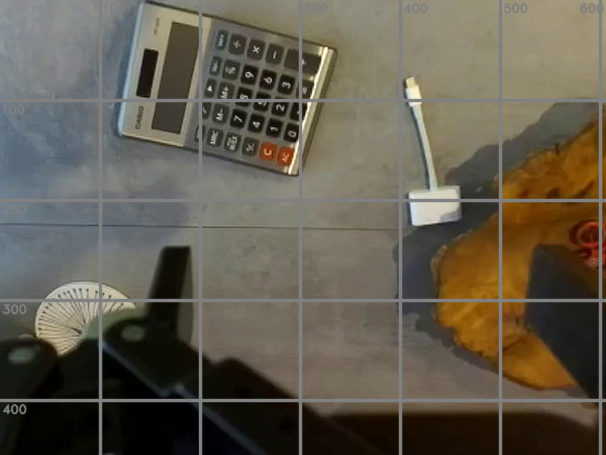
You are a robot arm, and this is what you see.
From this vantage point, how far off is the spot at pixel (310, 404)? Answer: About 592 mm
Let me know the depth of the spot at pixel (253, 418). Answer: About 87 mm
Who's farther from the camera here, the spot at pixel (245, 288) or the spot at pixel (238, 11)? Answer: The spot at pixel (245, 288)
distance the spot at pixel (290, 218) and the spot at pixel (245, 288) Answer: About 78 mm
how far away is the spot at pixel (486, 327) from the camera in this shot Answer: About 511 mm
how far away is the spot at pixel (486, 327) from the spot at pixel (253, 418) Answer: About 452 mm
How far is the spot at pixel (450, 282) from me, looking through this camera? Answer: About 490 mm
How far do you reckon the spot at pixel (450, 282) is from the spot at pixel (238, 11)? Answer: About 259 mm
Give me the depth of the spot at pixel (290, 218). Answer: About 518 mm
